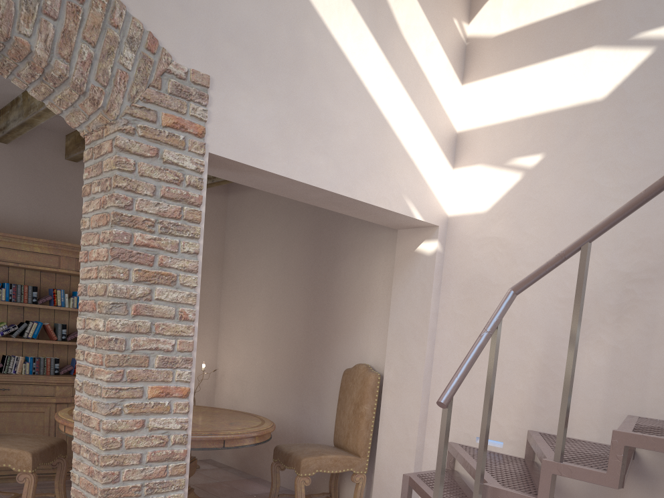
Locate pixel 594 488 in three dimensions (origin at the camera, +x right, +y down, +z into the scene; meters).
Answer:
(1.51, 1.34, 3.21)

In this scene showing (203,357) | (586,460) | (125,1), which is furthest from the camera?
(203,357)

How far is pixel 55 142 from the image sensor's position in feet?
18.3

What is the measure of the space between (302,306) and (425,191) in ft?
5.72

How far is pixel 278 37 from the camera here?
351cm

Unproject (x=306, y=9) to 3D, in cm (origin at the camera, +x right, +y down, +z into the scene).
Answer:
(-13, -121, 365)

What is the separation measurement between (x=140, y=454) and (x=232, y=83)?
187 cm

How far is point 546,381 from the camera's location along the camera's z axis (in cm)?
359

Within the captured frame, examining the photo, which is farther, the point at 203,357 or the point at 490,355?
the point at 203,357

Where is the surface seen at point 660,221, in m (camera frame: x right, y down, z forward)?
(1.75, -0.14, 3.32)

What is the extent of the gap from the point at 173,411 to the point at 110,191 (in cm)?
104

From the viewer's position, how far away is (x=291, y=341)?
5.51 meters

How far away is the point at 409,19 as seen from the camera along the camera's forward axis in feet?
13.8

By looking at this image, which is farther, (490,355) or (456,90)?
(456,90)

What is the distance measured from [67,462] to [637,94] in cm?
424

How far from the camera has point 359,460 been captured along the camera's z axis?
433 centimetres

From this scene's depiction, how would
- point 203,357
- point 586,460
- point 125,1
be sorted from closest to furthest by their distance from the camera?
1. point 586,460
2. point 125,1
3. point 203,357

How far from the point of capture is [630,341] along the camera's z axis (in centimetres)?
327

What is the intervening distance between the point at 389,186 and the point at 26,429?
352 centimetres

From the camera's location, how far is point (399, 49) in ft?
13.5

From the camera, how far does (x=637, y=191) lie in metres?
3.45

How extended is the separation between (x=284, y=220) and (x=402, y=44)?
7.03ft

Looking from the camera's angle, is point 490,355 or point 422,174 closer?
point 490,355
